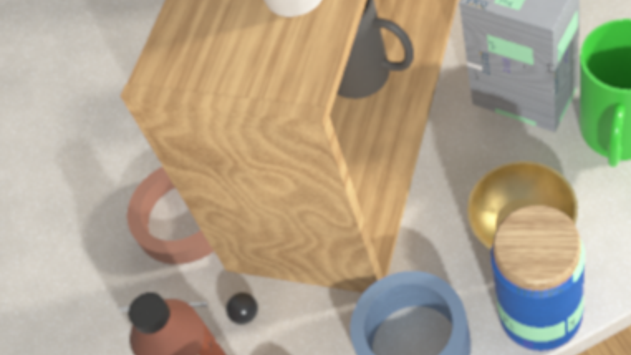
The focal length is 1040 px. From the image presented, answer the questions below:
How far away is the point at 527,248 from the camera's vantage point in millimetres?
802

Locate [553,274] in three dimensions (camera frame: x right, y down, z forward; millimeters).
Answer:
(182, 74, 786)

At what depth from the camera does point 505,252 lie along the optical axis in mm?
804

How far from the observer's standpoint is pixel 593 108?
931 mm

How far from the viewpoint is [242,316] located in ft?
3.112

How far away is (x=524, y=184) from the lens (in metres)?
0.971

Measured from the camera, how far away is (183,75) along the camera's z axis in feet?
2.505

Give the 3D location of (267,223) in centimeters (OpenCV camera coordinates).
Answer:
(-4.0, 3.8, 88.6)

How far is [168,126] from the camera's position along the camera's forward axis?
0.786m

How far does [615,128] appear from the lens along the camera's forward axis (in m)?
0.890

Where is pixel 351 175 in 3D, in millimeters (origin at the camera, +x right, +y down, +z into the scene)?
(36, -2, 1017)

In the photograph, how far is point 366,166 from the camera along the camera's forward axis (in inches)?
40.11
